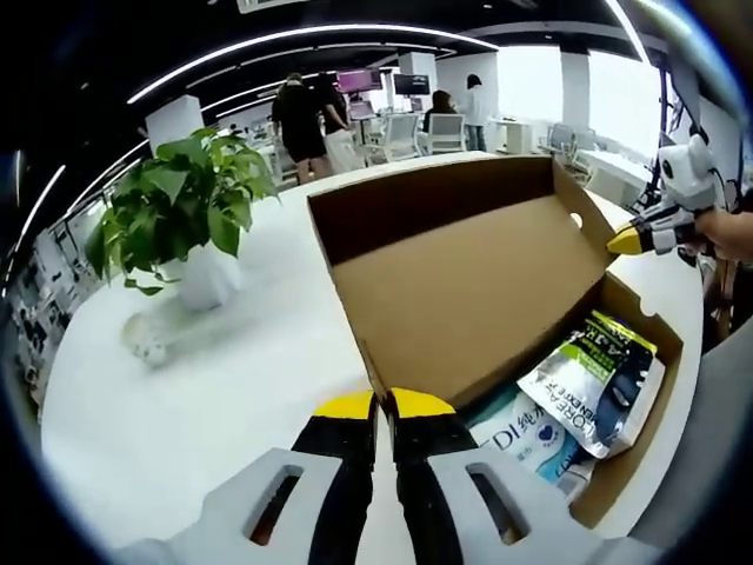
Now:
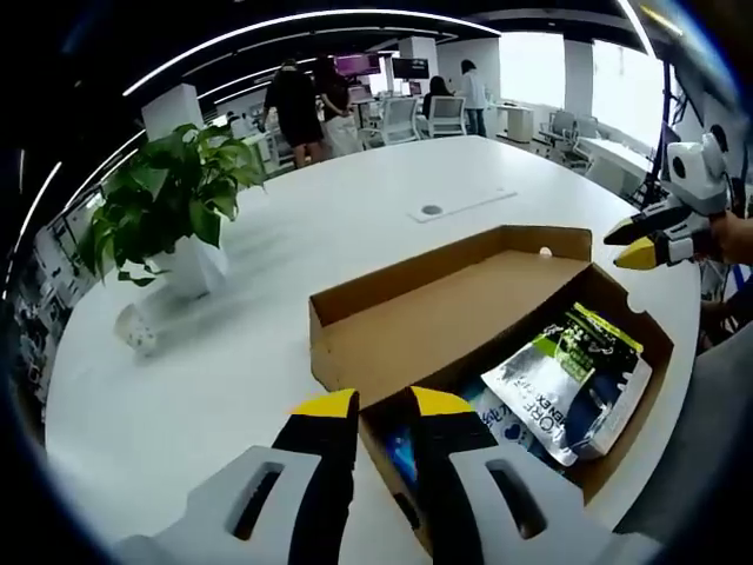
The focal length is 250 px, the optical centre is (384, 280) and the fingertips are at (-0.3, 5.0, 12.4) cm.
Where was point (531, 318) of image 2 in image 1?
[559, 325]
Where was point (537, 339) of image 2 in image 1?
[562, 345]
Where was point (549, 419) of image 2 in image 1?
[581, 417]
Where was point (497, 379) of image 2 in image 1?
[530, 383]
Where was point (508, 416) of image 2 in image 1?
[542, 418]
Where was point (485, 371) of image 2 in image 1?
[520, 376]
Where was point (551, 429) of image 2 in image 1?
[583, 426]
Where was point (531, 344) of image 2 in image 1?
[557, 350]
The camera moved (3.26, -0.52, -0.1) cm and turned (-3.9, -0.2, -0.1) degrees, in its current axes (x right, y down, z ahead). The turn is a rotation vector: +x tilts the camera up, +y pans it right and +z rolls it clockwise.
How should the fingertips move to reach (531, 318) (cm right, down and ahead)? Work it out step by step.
Same point in image 1: (559, 325)
Lens distortion: too large to triangulate
Estimated depth ≈ 19.1 cm
Right of the camera ≈ 12.9 cm
Down from the camera ≈ 3.3 cm
Offset = (right, down, depth) - fingertips = (12.9, 3.3, 19.1) - (-0.3, 5.0, 12.4) = (13.2, -1.7, 6.7) cm
Between the fingers? no
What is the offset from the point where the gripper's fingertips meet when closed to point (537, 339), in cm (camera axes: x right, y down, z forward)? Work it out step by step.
Same point in image 1: (562, 345)
Lens distortion: too large to triangulate
Estimated depth ≈ 20.4 cm
Right of the camera ≈ 14.7 cm
Down from the camera ≈ 5.7 cm
Offset = (right, down, depth) - fingertips = (14.7, 5.7, 20.4) - (-0.3, 5.0, 12.4) = (15.0, 0.7, 8.0) cm
Between the fingers? no
